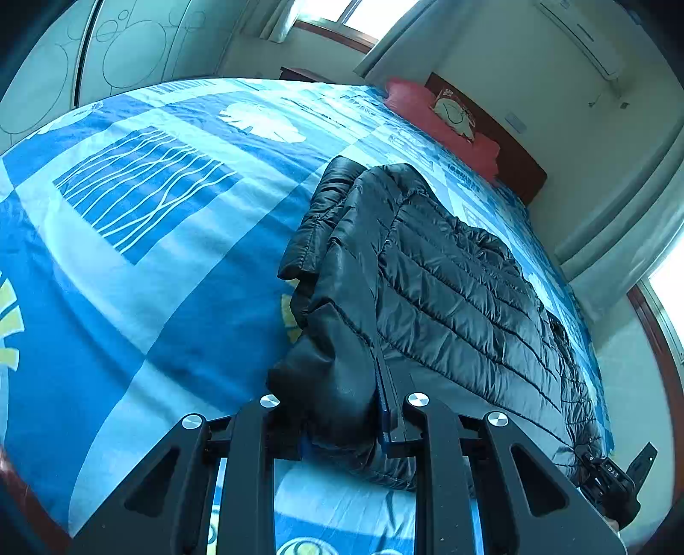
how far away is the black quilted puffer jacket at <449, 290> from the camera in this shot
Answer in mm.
It's roughly 182 millimeters from the lens.

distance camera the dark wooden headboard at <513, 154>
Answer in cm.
The camera is 142.7 centimeters from the dark wooden headboard at <513, 154>.

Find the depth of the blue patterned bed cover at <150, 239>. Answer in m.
I'd estimate 0.141 meters.

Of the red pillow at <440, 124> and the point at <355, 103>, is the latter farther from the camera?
no

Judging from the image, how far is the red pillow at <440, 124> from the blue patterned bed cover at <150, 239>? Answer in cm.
Just about 152.6 centimeters.

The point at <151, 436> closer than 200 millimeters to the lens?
yes

